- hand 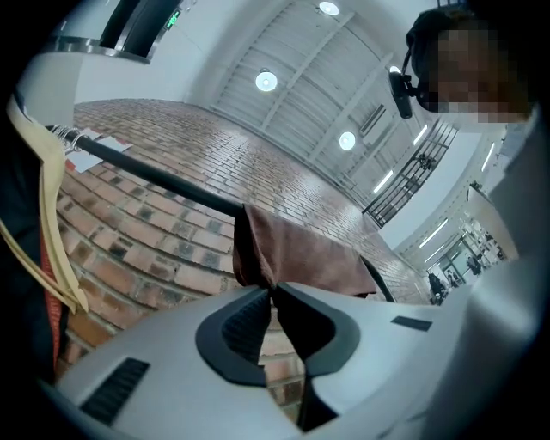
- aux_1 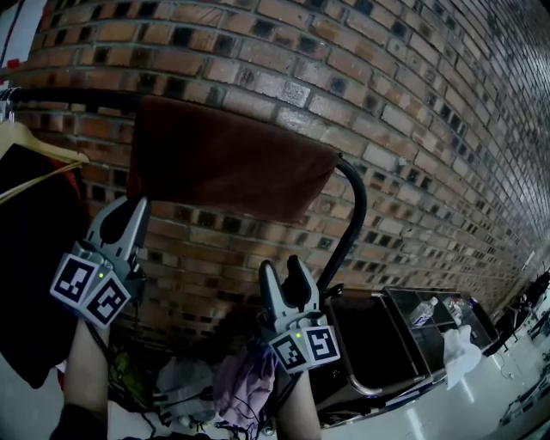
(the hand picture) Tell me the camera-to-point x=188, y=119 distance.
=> around 111 cm
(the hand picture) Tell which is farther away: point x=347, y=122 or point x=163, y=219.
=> point x=347, y=122
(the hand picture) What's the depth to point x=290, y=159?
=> around 271 cm
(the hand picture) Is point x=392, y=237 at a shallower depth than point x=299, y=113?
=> yes
